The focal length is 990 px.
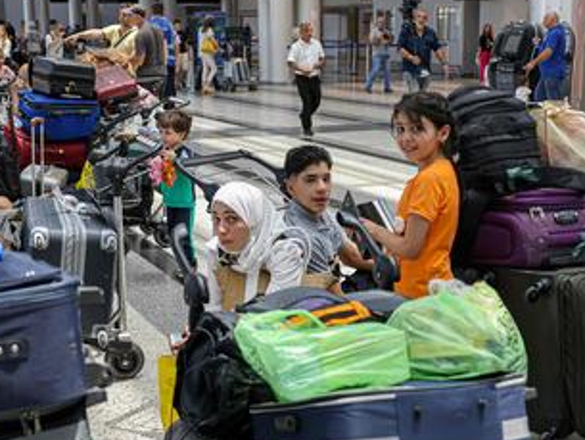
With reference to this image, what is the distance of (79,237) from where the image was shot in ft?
14.0

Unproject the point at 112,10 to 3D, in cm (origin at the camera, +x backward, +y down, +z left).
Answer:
(-4816, -1003, 865)

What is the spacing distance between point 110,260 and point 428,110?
5.41 feet

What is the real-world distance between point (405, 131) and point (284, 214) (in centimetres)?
51

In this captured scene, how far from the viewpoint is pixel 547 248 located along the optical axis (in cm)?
337

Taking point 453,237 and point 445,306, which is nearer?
point 445,306

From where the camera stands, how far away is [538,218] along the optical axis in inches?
134

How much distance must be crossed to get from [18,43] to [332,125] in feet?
47.5

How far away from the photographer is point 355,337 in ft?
6.87

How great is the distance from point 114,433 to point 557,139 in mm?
2016

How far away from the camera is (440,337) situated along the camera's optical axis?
7.04 ft

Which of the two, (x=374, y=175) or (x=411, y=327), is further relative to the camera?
(x=374, y=175)

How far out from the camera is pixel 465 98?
3692 millimetres

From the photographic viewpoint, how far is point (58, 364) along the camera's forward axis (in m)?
1.81

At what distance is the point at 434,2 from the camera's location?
1231 inches

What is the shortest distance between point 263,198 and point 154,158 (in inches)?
114

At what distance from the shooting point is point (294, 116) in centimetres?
1649

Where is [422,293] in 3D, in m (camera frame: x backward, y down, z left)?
(-3.47, 0.26, -0.46)

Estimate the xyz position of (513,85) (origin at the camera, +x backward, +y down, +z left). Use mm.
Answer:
(-14241, -1936, -3187)

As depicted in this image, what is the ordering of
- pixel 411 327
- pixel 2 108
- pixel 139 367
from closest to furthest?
pixel 411 327 → pixel 139 367 → pixel 2 108

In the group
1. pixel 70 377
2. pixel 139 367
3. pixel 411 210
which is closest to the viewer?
pixel 70 377

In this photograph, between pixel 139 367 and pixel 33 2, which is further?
pixel 33 2

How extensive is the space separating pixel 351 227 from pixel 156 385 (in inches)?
50.6
